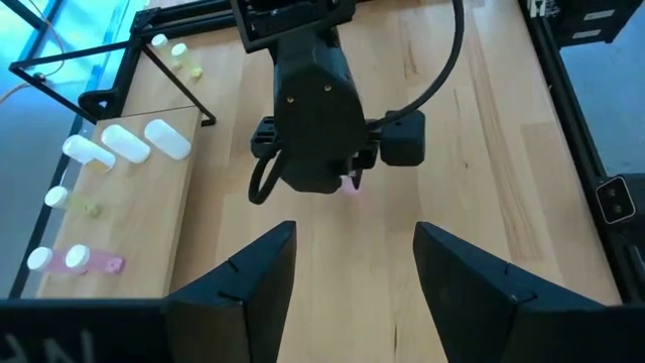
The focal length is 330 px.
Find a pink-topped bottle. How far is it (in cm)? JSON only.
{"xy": [86, 258], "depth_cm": 37.6}
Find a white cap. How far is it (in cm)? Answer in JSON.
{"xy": [41, 256], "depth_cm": 38.6}
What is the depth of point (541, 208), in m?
0.390
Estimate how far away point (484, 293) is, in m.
0.066
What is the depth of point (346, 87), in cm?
20.4
